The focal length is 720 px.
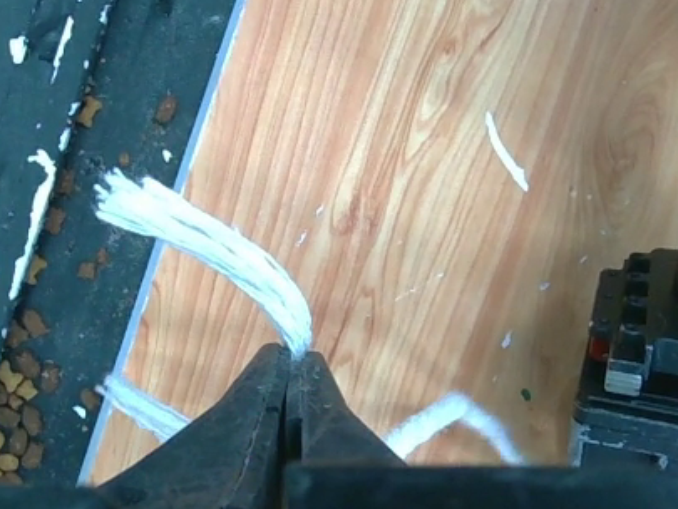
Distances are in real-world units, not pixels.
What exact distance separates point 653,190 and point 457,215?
0.094 metres

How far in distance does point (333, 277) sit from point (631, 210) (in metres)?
0.133

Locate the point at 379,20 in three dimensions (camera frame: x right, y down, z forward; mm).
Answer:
(14, -80, 249)

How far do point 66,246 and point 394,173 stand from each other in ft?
0.378

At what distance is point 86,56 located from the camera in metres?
0.215

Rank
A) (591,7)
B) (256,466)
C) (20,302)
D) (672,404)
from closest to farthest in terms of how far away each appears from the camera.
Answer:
1. (256,466)
2. (672,404)
3. (20,302)
4. (591,7)

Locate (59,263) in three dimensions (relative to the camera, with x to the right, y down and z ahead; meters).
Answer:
(-0.093, 0.003, 0.236)

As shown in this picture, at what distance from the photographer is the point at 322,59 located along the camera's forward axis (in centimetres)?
24.3

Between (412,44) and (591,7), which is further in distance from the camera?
(591,7)

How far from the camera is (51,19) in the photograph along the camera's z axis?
0.692 ft

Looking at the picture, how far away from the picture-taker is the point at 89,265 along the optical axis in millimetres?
238

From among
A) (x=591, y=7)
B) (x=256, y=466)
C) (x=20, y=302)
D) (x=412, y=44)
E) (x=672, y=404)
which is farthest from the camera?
(x=591, y=7)

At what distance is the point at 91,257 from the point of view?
24.0 cm

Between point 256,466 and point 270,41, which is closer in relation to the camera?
point 256,466

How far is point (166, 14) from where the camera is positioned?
0.796 feet

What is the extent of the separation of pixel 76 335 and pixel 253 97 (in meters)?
0.100

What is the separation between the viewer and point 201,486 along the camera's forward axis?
0.253 feet

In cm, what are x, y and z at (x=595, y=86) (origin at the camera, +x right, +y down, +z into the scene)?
(10.0, -6.6, 28.6)

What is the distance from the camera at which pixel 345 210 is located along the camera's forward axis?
251 millimetres

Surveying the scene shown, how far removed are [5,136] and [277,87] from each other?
8.5 centimetres

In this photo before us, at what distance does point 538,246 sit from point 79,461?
0.187 m

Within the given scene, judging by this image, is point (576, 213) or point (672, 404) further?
point (576, 213)

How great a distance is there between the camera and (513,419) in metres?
0.286
